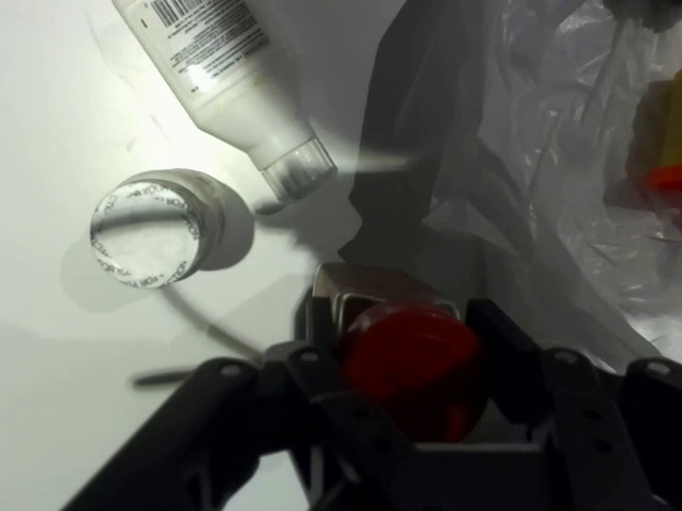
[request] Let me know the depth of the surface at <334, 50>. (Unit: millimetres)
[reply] 262 millimetres
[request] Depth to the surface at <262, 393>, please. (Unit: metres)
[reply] 0.117 metres
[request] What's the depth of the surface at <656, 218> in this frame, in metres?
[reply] 0.291 metres
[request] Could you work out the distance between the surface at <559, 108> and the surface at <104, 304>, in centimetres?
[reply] 26.0 centimetres
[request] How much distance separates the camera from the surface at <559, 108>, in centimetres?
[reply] 27.5 centimetres
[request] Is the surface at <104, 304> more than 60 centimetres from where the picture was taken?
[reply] no
